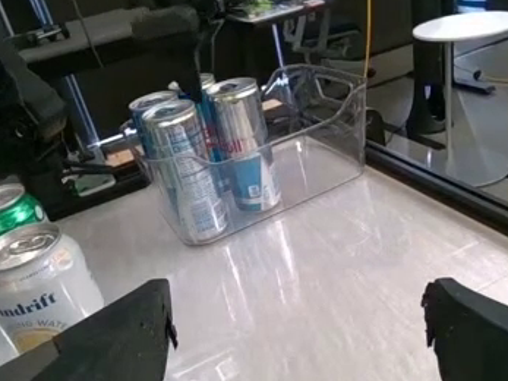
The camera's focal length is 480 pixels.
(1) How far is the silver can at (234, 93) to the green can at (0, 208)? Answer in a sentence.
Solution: The distance separating the silver can at (234, 93) and the green can at (0, 208) is roughly 23.3 cm.
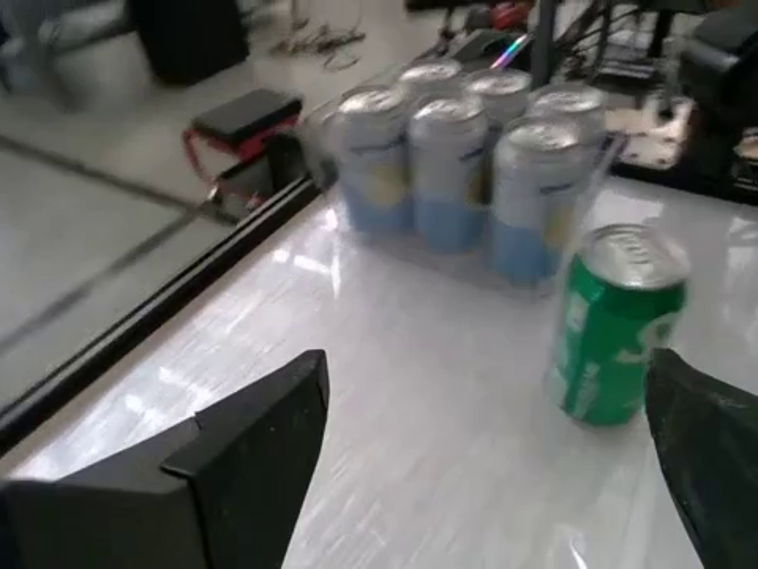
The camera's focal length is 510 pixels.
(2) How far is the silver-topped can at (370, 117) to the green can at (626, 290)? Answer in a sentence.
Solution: The distance separating the silver-topped can at (370, 117) and the green can at (626, 290) is roughly 25.6 cm.
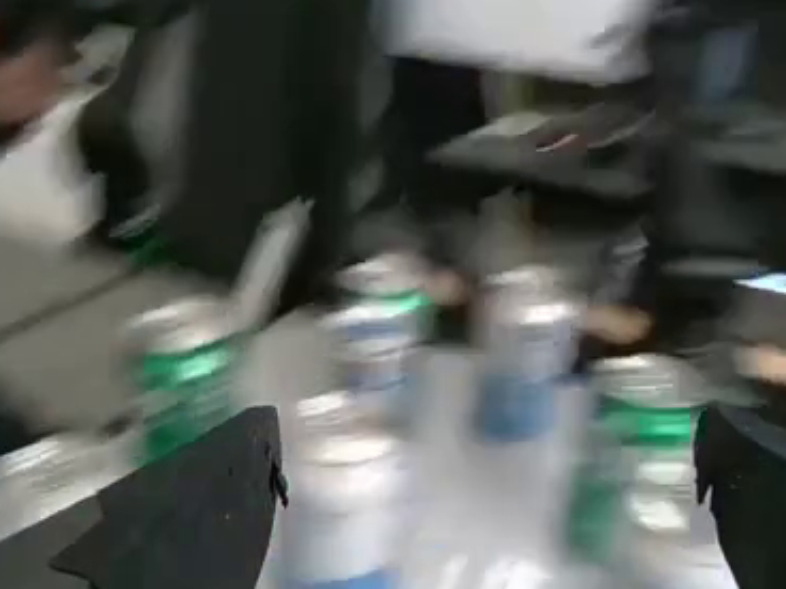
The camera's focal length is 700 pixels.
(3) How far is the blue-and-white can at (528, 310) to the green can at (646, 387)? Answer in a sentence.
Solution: The distance separating the blue-and-white can at (528, 310) and the green can at (646, 387) is roughly 12.0 cm.
